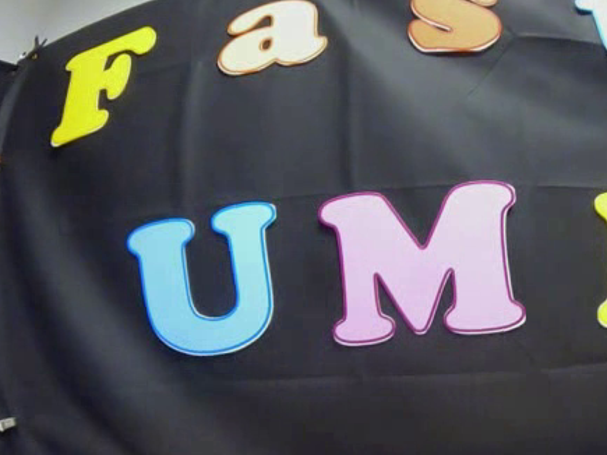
### Say the depth of point 491,239.
A) 220 mm B) 113 mm C) 831 mm D) 428 mm
C) 831 mm

### How far is point 364,163 from where the picture was taken?
A) 907 mm B) 1439 mm
A) 907 mm

### What is the distance between point 546,62 and point 356,430, measured point to point?
A) 694 mm B) 1012 mm
B) 1012 mm

### Let me know the depth of point 105,316.
A) 2855 mm B) 562 mm C) 966 mm D) 1661 mm
C) 966 mm

### How far away from the viewer does point 356,430 sit?
A) 410 mm B) 824 mm
B) 824 mm

### Report the depth value at point 546,62.
A) 533 mm B) 880 mm
B) 880 mm

